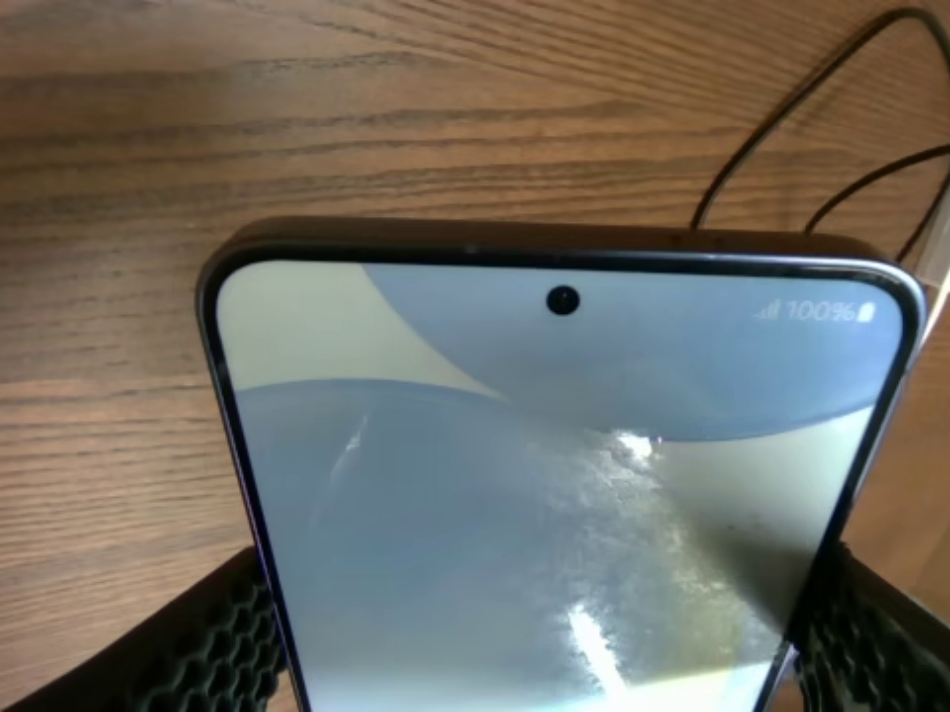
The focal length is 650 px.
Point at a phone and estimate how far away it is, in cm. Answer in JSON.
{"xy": [553, 432], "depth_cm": 7.0}
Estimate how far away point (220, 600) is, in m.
0.077
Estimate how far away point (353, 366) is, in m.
0.066
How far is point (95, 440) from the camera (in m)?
0.221
